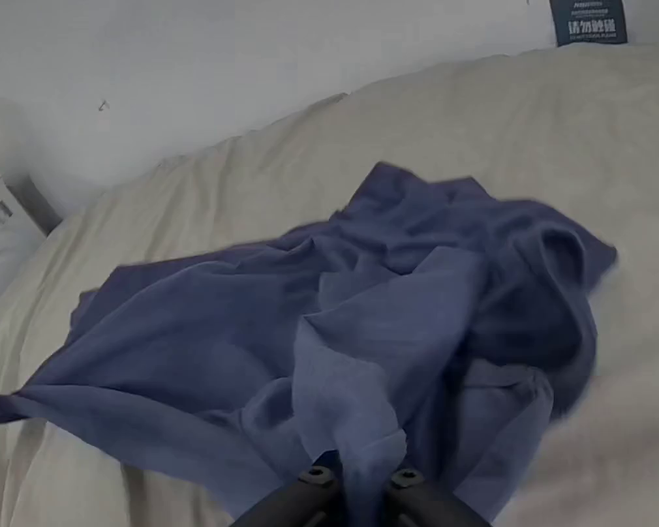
Subtracting the depth of the spot at pixel x=91, y=276 from that of the spot at pixel x=255, y=115 gives 34.0 centimetres.
Judging by eye, the spot at pixel x=522, y=57 is 57.9 centimetres from the camera.
In this image, the depth of the spot at pixel x=136, y=135 is roughly 101.1 centimetres.
Between the spot at pixel x=412, y=201 and the spot at pixel x=251, y=128, the object deeper in the scene is the spot at pixel x=251, y=128.
